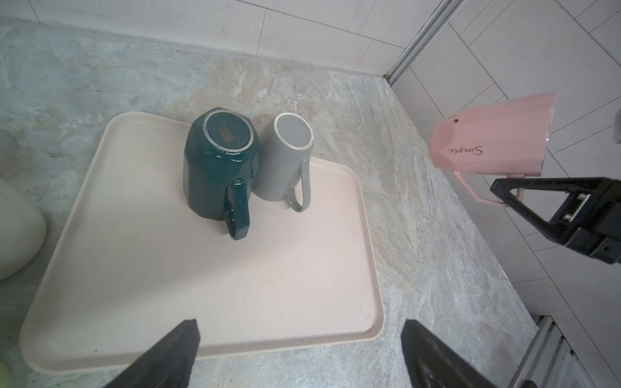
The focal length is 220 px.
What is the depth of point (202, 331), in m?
0.23
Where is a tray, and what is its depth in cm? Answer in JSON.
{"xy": [147, 265], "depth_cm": 23.3}
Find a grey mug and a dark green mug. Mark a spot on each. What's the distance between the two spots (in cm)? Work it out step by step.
Grey mug: pixel (288, 139), depth ≈ 25.1 cm
Dark green mug: pixel (223, 147), depth ≈ 19.7 cm
Difference in the image plane ≈ 6.0 cm
Depth difference = 25.1 − 19.7 = 5.4 cm
Total distance = √(difference in the image plane² + depth difference²) = √(6.0² + 5.4²) = 8.1 cm
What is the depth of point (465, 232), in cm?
51.7
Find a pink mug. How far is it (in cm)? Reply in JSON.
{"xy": [492, 140], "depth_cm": 24.5}
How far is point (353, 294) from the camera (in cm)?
32.2
